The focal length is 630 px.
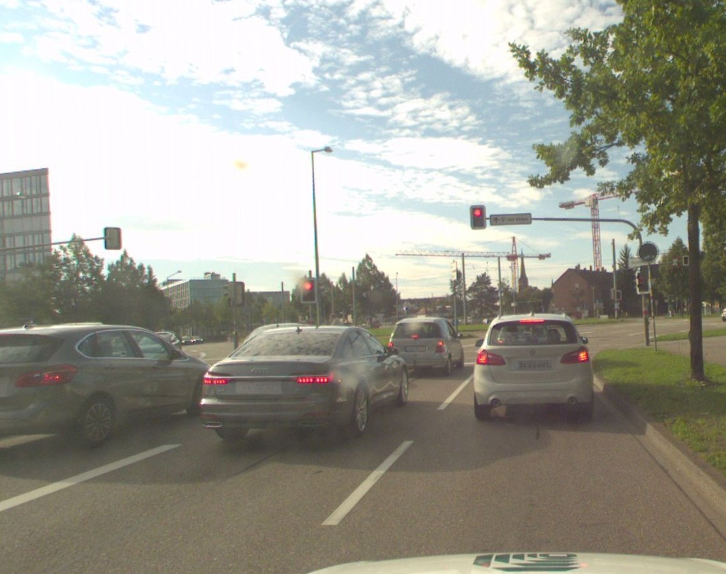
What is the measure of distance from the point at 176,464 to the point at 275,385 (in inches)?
51.6

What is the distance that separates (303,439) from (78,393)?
2891 mm

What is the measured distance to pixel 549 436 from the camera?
754 cm

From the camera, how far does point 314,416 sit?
7681mm

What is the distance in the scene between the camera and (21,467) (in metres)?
8.07

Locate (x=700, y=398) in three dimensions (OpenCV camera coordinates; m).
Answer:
(4.98, 1.63, 8.38)

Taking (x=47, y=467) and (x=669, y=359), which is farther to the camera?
(x=669, y=359)

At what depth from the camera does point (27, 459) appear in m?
8.53

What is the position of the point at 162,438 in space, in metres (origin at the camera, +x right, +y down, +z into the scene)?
(-2.51, 2.02, 9.32)

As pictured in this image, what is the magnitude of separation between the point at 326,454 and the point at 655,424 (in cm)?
395

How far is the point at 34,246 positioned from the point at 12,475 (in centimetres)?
2607

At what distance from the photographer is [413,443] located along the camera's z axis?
25.3 feet

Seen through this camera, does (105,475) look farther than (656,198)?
No

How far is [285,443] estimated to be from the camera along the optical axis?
7807 millimetres

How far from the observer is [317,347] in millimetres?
8569

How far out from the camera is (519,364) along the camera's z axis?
873cm

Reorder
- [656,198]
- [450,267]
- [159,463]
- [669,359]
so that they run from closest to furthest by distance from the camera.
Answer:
1. [159,463]
2. [656,198]
3. [669,359]
4. [450,267]

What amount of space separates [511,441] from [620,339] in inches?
1036

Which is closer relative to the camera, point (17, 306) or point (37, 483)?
point (37, 483)

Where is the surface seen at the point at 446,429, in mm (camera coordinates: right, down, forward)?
(1215, 1941, 8644)

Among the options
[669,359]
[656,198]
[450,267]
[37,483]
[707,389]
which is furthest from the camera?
[450,267]

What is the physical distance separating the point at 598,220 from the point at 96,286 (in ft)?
226

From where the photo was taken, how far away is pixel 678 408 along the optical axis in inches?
305
